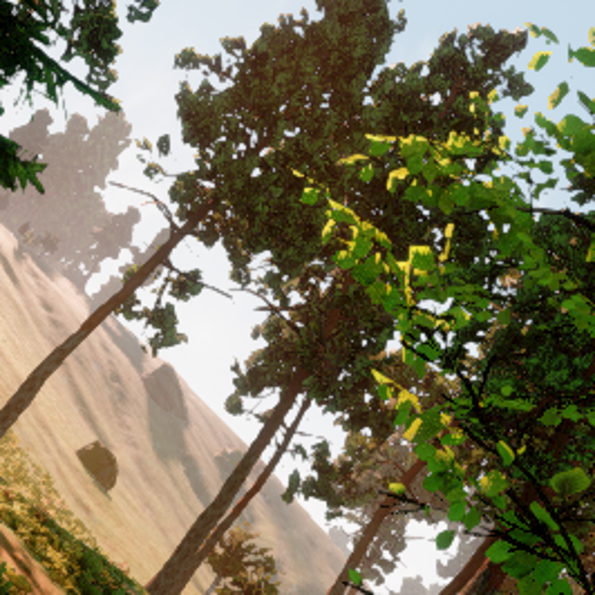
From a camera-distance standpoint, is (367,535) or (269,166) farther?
(367,535)

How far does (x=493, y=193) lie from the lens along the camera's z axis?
9052mm

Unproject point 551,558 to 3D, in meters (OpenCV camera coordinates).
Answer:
(1.85, 1.96, 5.58)

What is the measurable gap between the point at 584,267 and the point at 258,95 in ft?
42.7

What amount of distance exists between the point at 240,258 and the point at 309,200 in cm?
2546

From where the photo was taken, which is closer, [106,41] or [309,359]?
[106,41]

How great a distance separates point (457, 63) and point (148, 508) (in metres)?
52.2

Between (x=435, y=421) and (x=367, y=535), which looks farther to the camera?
(x=367, y=535)

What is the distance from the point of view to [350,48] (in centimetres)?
2916

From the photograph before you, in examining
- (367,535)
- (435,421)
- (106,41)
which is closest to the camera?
(435,421)

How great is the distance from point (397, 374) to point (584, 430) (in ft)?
63.6

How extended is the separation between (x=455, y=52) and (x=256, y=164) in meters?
14.6

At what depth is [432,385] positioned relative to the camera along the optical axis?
155 feet

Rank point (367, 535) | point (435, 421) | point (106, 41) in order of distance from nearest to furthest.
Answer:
point (435, 421) < point (106, 41) < point (367, 535)

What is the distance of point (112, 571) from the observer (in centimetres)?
1676

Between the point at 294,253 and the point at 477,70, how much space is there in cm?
1559

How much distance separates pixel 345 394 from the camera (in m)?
35.7

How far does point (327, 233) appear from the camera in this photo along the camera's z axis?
6147mm

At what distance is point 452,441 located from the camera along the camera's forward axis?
19.8 ft

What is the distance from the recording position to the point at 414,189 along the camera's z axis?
975 cm

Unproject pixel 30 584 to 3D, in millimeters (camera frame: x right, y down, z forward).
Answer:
(-3633, 3929, 8894)

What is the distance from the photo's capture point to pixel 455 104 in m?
37.1

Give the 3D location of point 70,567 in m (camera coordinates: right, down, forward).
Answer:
(-4.09, 4.90, 12.04)
